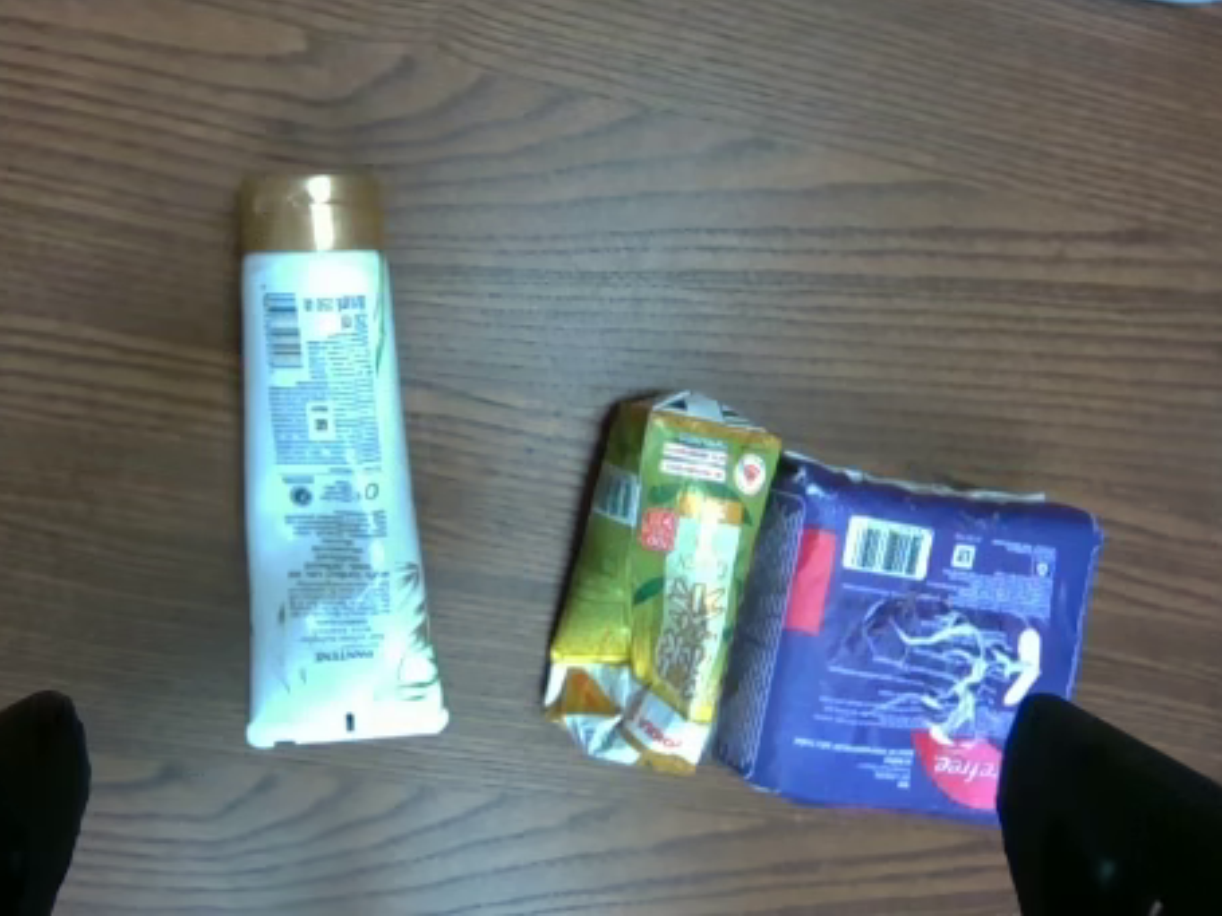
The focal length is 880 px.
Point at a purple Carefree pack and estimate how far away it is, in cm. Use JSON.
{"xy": [919, 581], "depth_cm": 31.6}
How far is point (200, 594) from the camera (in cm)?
33.5
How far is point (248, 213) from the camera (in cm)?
29.6
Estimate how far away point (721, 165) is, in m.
0.350
